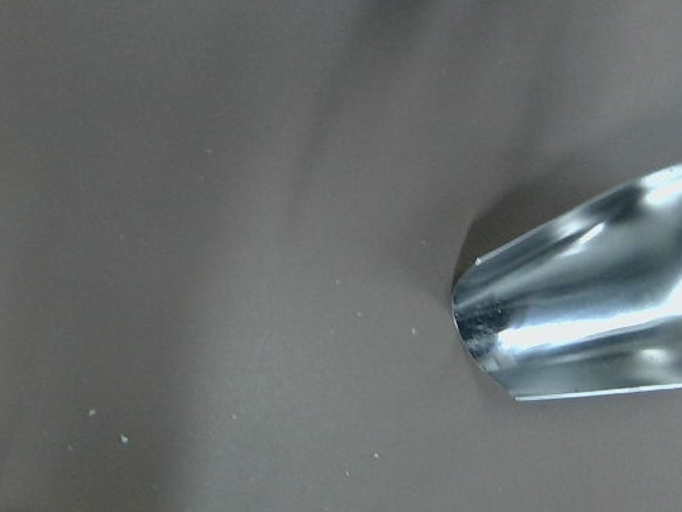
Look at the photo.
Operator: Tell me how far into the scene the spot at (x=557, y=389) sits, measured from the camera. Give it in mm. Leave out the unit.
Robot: 291
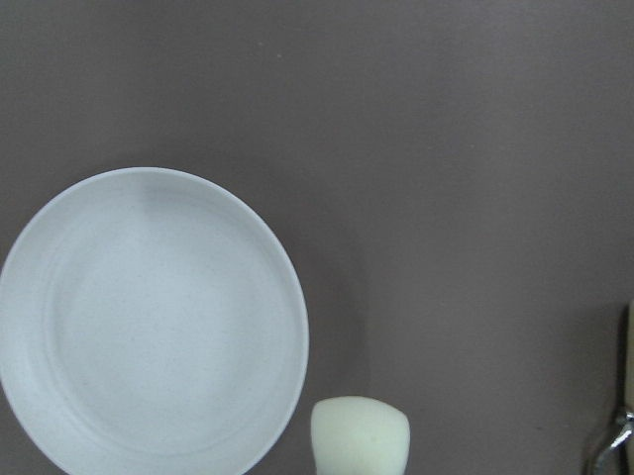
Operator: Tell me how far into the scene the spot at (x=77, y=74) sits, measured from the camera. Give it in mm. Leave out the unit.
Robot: 309
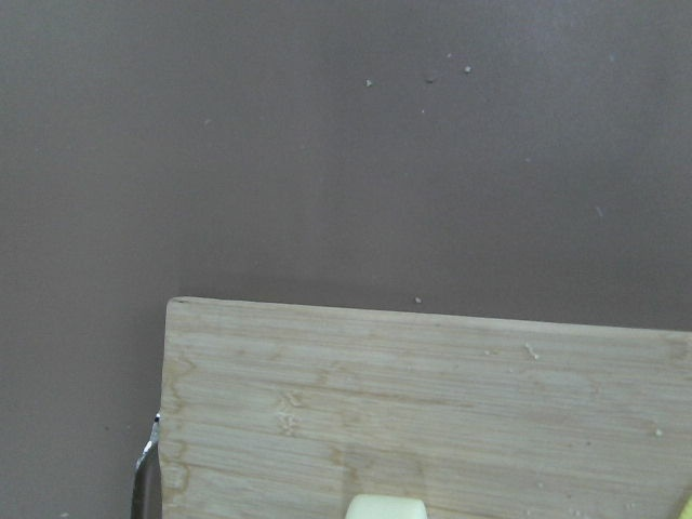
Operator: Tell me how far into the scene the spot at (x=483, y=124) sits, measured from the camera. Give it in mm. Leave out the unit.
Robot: 250
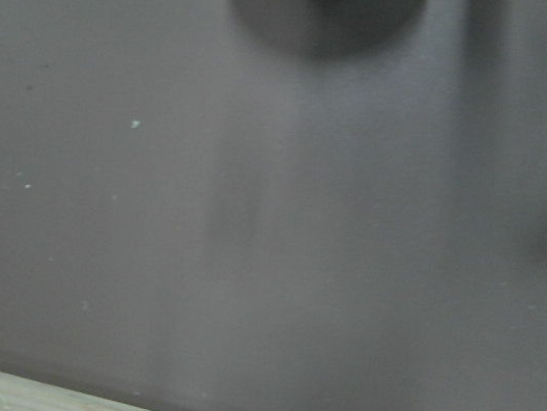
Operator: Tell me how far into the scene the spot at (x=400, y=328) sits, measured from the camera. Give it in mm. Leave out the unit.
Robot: 284
